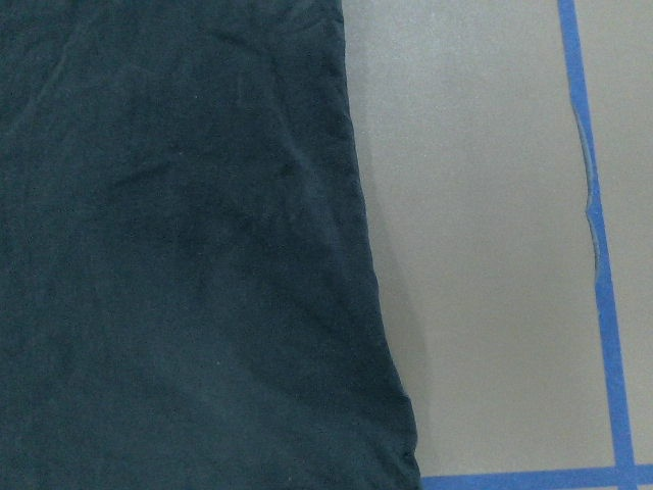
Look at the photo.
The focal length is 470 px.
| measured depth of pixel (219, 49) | 0.281 m |
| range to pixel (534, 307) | 0.258 m |
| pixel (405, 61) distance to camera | 0.280 m |
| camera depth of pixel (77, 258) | 0.267 m |
